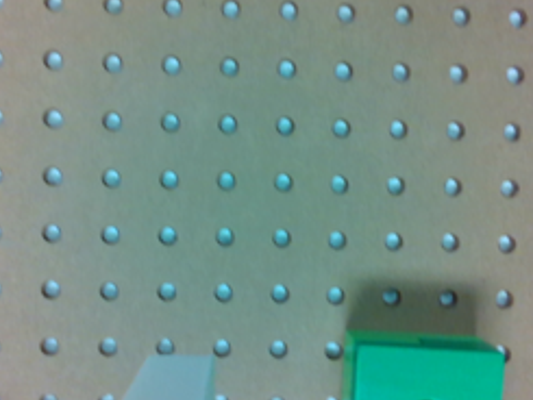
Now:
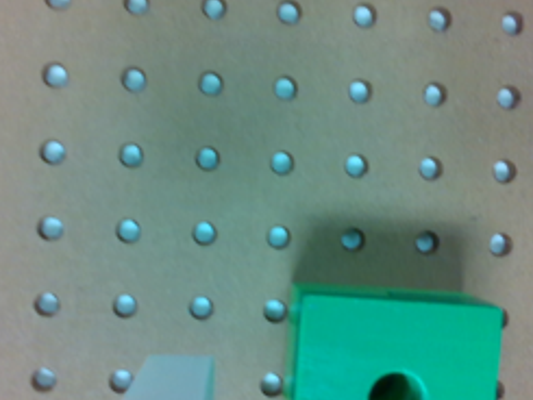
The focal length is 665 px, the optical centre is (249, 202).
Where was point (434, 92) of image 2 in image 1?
[451, 184]
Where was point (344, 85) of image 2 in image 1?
[384, 182]
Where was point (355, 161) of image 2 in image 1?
[393, 238]
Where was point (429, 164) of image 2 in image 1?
[449, 238]
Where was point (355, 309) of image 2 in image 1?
[396, 355]
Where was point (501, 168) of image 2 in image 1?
[504, 241]
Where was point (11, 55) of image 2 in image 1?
[138, 165]
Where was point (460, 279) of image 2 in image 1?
[473, 325]
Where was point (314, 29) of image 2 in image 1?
[360, 140]
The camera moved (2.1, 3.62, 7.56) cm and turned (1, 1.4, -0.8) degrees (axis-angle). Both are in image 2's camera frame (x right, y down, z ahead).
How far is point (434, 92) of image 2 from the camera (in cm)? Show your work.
In image 1: (451, 184)
Lens distortion: small
With the camera's turn undone = (451, 184) rotated by (-1, -1.4, 0.8) degrees = (433, 198)
Disparity in y = 198 − 92 = 106 px
Pixels from centre = 198 − 202 = -4 px
Depth = (focal length × move down − pixels from centre × move ahead) / disparity = (665 × 3.62 − (-4) × 7.56) / 106 = (2407.3 − (-30.24)) / 106 = 2437.54 / 106 = 23.0 cm
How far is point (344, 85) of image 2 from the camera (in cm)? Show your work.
In image 1: (384, 182)
Lens distortion: small
With the camera's turn undone = (384, 182) rotated by (-1, -1.4, 0.8) degrees = (367, 195)
Disparity in y = 195 − 85 = 110 px
Pixels from centre = 195 − 202 = -7 px
Depth = (focal length × move down − pixels from centre × move ahead) / disparity = (665 × 3.62 − (-7) × 7.56) / 110 = (2407.3 − (-52.92)) / 110 = 2460.22 / 110 = 22.4 cm
